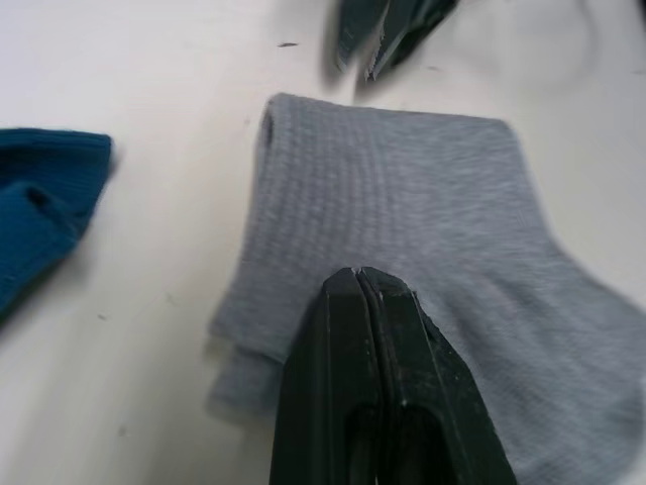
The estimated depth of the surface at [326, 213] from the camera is 10.5 cm.
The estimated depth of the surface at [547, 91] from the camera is 17.0 cm.
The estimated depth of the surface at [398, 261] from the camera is 10.4 cm.
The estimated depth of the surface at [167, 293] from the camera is 10.7 cm.
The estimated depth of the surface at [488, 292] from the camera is 10.1 cm.
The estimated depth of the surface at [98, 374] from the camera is 9.7 cm.
